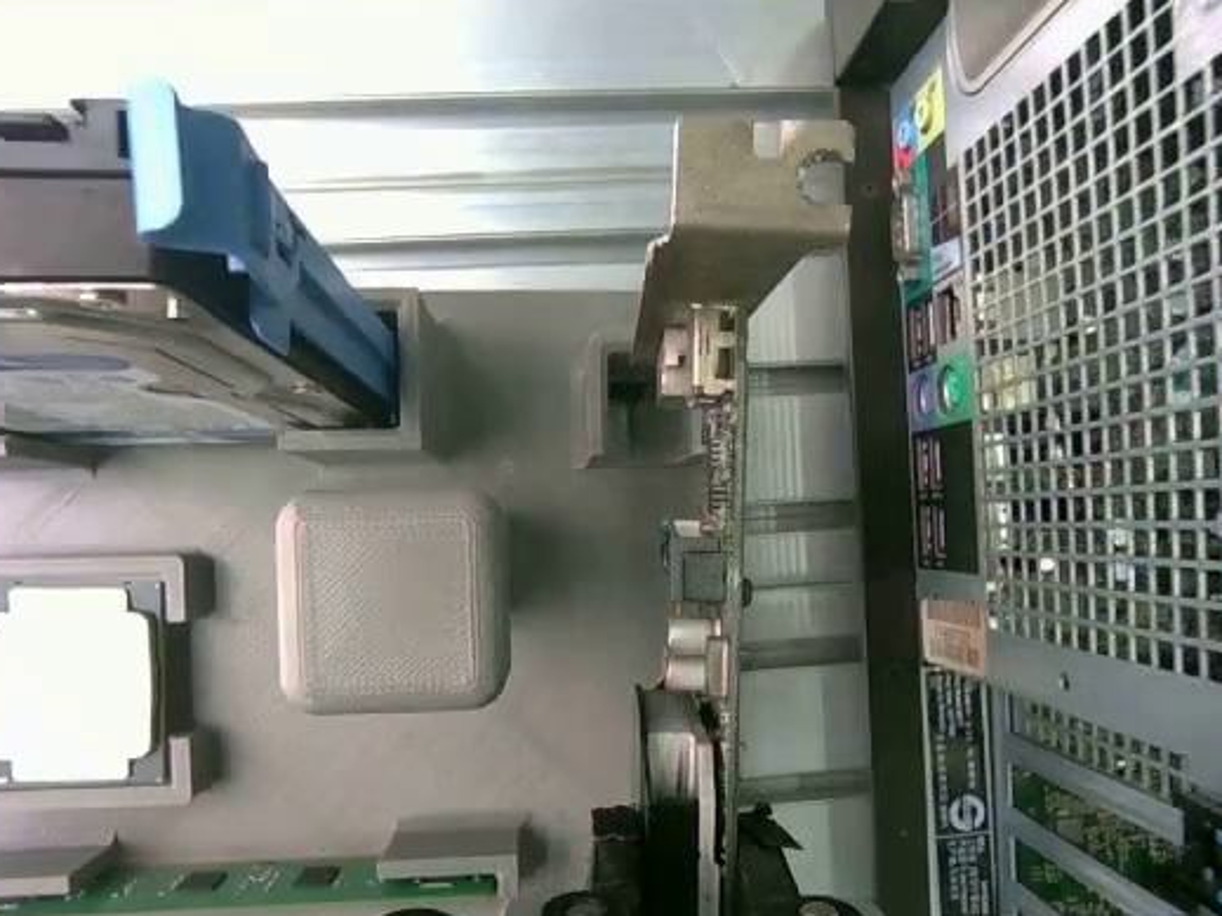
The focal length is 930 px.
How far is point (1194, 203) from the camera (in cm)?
14.0
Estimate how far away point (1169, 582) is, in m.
0.153
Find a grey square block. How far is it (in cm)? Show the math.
Location: (392, 573)
Endpoints: (278, 603), (506, 598)
Size in the image = √((506 - 278)² + (603 - 598)²) = 228 px
Real size ≈ 2.9 cm
Depth = focal length · real size / size in the image = 930 · 2.9 / 228 = 11.8 cm
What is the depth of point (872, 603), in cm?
25.9
